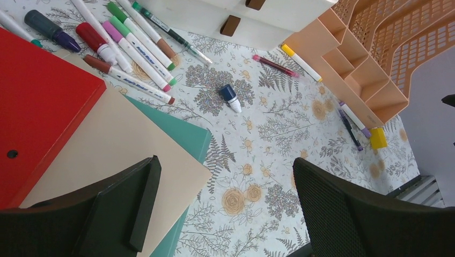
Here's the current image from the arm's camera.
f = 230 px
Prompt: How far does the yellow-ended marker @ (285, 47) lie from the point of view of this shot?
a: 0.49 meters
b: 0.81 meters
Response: a

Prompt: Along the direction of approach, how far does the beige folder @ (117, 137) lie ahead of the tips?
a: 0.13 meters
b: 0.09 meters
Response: b

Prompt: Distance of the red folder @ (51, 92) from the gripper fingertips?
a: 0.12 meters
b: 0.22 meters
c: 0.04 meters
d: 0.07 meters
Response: b

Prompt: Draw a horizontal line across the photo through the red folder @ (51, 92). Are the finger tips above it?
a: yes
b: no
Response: b

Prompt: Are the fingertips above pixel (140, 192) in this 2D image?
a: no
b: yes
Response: b

